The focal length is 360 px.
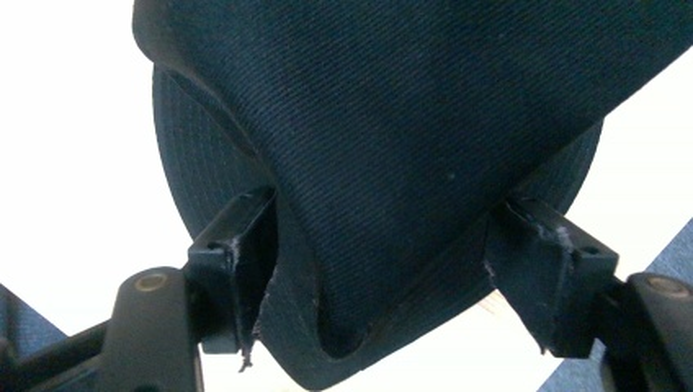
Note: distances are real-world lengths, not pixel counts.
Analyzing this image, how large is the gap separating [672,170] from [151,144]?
0.993 ft

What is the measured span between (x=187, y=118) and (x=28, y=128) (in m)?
0.10

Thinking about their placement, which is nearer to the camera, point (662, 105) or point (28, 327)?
point (662, 105)

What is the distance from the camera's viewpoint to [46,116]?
0.20 metres

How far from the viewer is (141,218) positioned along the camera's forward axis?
20.7cm

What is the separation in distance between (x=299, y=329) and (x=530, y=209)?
0.457 feet

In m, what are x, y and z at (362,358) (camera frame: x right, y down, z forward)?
(0.009, 0.093, 0.202)

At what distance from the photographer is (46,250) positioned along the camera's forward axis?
0.683 ft

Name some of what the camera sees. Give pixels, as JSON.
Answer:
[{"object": "hat", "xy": [393, 98]}]

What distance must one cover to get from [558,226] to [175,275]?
0.08 meters

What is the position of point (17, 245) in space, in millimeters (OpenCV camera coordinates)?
(-194, 30, 208)

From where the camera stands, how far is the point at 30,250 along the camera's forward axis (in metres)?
0.21

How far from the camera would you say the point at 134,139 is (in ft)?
0.67

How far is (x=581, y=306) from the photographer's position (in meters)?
0.07

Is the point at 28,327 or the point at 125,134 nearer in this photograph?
the point at 125,134

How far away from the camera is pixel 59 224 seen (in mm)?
207

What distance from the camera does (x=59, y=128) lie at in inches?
8.05
